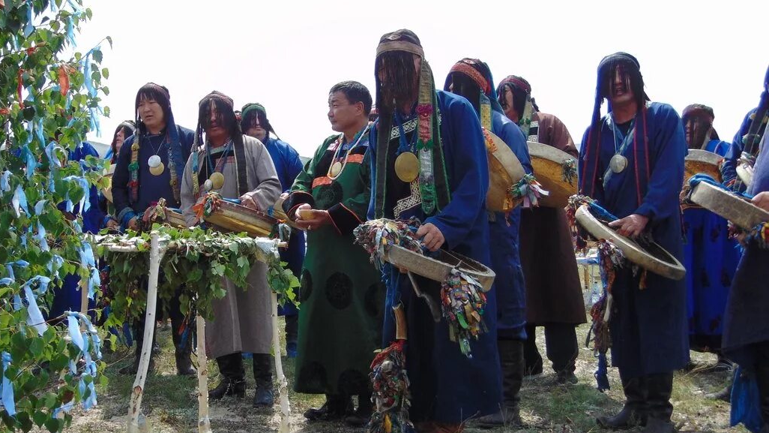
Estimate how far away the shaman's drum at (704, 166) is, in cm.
658.6
